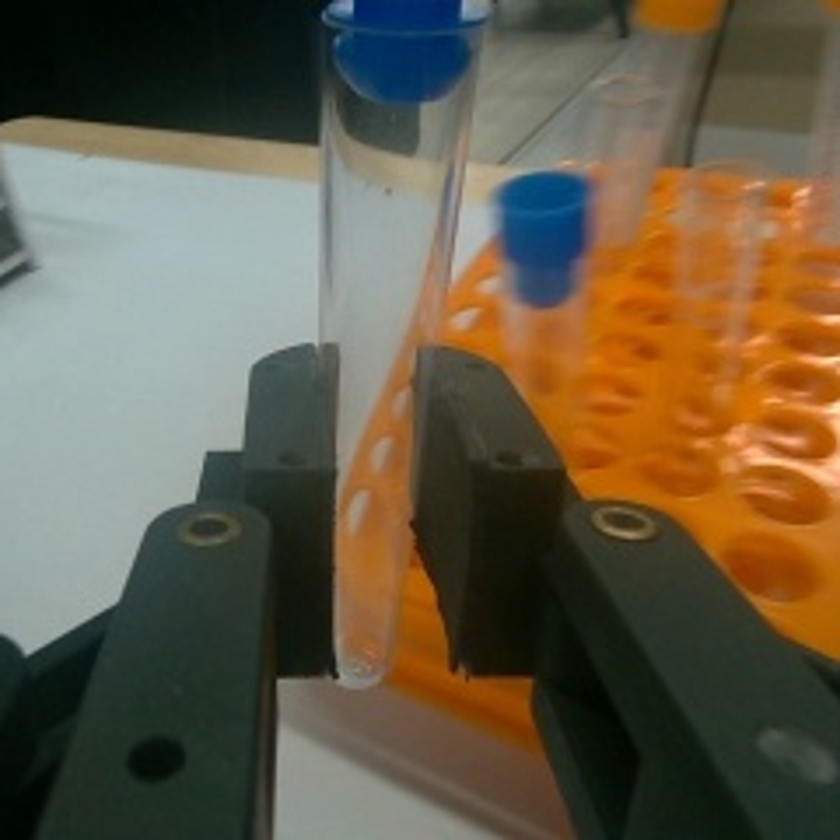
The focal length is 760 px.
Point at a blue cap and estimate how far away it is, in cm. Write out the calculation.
Position in the image: (544, 197)
Edge pixels: (542, 173), (542, 306)
Apparent size = 306 − 173 = 133 px
Actual size ≈ 2.3 cm
Distance = focal length × actual size / apparent size = 760 × 2.3 / 133 = 13.1 cm
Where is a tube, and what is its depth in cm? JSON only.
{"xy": [400, 43], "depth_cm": 6.3}
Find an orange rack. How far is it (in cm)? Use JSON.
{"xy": [764, 481], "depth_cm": 17.6}
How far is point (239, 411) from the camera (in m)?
0.296
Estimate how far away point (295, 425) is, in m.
0.085
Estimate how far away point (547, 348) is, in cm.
14.3
